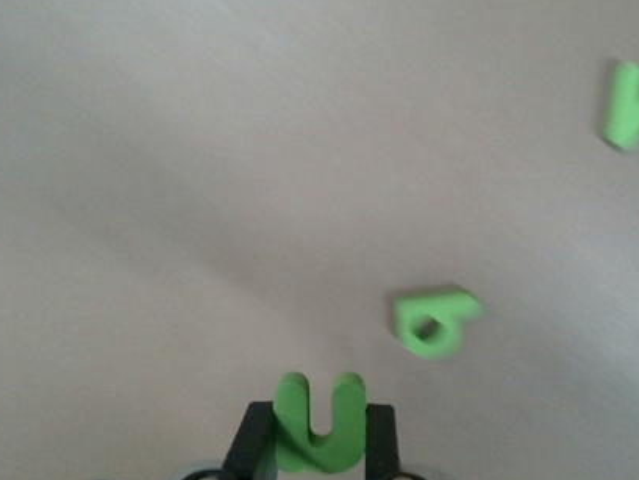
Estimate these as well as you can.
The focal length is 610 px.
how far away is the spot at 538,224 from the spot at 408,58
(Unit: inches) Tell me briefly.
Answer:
3.4 in
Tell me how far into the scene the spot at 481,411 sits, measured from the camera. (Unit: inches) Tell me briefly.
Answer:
Looks like 10.3 in.
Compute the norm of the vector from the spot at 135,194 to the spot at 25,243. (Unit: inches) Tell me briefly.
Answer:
roughly 1.9 in
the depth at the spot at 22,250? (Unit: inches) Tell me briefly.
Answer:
It's 10.0 in away.
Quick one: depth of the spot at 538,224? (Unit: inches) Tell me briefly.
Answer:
9.7 in.
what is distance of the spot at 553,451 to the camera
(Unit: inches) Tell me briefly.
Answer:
Somewhere near 10.4 in.
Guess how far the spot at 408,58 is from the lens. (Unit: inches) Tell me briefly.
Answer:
It's 9.3 in away.
